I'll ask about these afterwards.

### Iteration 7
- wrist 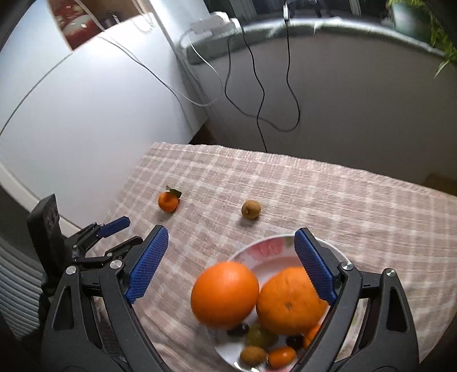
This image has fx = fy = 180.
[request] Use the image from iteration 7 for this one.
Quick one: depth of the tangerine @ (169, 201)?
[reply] About 30.3 cm from the camera.

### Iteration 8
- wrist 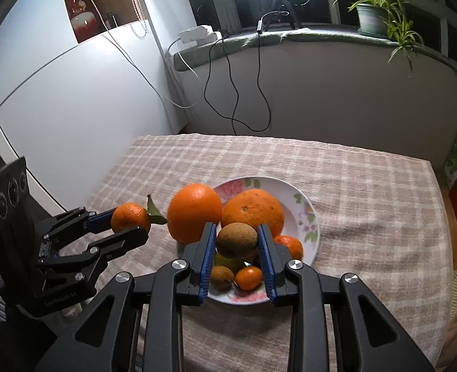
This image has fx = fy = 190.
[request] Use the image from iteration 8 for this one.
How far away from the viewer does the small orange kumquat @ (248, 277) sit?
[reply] Depth: 17.5 cm.
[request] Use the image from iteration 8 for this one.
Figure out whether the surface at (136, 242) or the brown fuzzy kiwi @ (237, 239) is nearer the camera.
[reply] The brown fuzzy kiwi @ (237, 239), it seems.
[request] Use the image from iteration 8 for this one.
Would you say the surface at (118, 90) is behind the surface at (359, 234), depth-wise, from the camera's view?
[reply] yes
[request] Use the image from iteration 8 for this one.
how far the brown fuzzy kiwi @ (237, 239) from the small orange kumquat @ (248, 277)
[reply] approx 8.4 cm
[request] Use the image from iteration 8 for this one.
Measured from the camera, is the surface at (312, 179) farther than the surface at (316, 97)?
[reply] no
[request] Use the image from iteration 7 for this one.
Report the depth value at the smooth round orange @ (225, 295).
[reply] The smooth round orange @ (225, 295) sits about 12.7 cm away.
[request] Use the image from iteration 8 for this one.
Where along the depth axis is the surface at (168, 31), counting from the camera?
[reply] 55.9 cm or so.
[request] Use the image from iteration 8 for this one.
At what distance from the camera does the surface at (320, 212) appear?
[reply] 24.3 cm or so.
